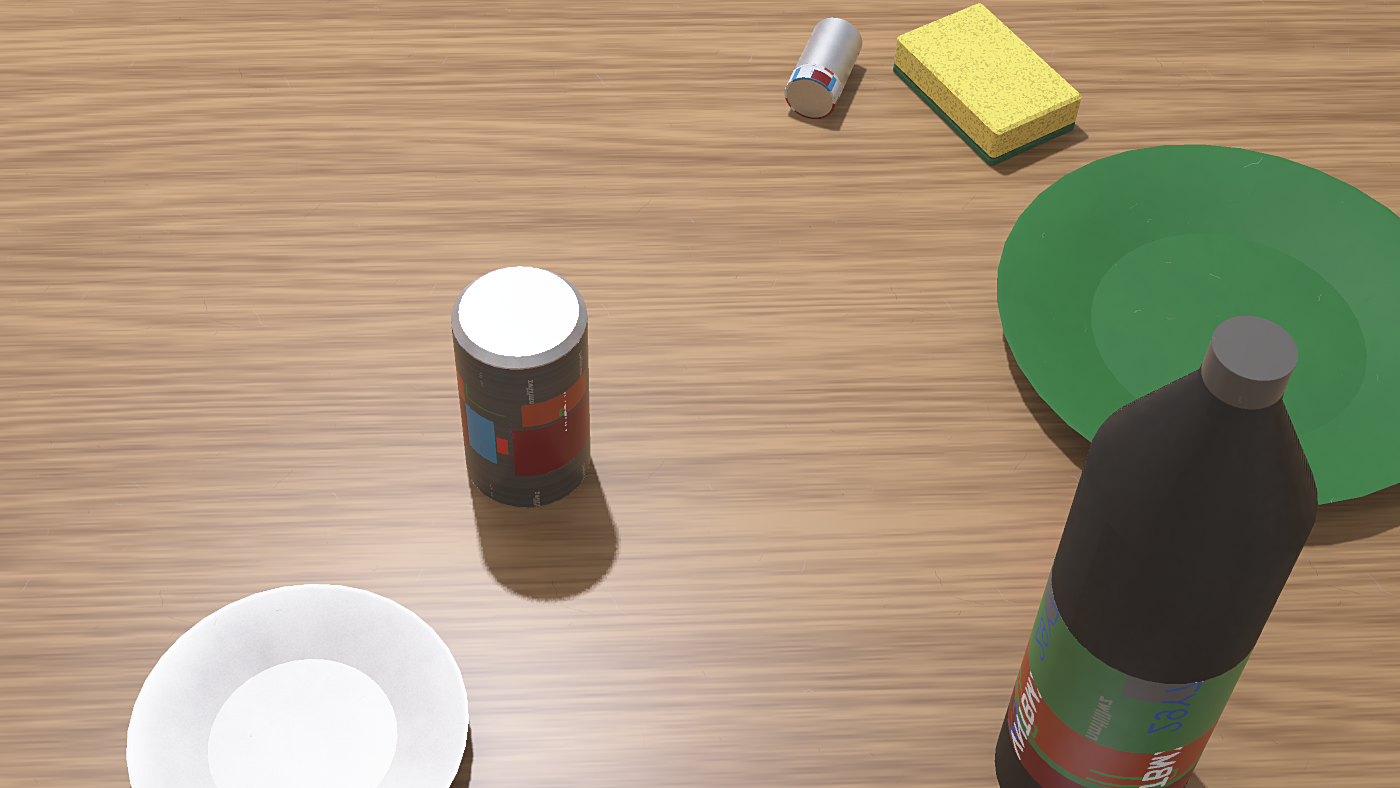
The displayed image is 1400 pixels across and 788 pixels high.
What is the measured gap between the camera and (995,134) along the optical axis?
1.145 metres

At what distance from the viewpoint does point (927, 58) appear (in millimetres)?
1182

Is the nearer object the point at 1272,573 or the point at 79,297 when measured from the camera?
the point at 1272,573

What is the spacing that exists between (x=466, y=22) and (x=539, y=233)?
19.7 centimetres

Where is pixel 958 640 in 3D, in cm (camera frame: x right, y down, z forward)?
(13.0, 12.4, 95.0)

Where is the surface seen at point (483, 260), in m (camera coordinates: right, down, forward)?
(-0.126, -0.078, 1.103)

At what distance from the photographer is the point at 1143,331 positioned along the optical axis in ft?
3.539

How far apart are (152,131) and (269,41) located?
104 millimetres

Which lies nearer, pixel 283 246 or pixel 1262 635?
pixel 1262 635

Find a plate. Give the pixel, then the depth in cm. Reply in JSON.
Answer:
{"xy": [1201, 258], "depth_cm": 111.6}

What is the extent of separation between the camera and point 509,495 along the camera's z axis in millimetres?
980

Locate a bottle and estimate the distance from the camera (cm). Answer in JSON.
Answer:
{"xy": [1164, 574], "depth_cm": 70.5}

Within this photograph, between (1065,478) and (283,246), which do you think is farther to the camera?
(283,246)

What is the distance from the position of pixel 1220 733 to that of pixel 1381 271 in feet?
1.085

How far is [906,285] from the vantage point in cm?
110.1

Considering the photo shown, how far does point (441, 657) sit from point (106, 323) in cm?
30.6

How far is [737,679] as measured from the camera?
0.932 meters

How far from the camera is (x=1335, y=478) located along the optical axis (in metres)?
1.000

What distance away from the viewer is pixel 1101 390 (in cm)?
104.4
